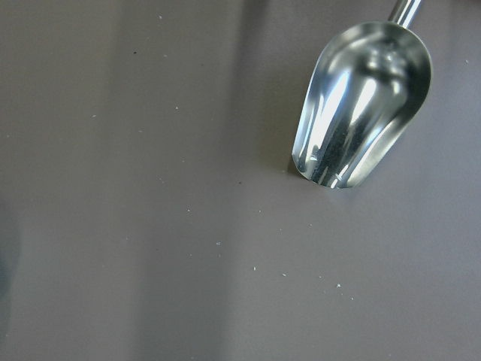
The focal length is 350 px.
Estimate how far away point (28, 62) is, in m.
0.356
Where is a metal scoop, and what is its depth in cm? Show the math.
Pixel: (361, 106)
Edges: (313, 72), (418, 110)
Size in pixels = √((418 − 313)² + (110 − 72)²) = 112 px
True size ≈ 9.7 cm
Depth = focal length × true size ÷ size in pixels = 350 × 9.7 ÷ 112 = 30.3 cm
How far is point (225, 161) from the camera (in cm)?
34.3
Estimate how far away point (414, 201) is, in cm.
33.3
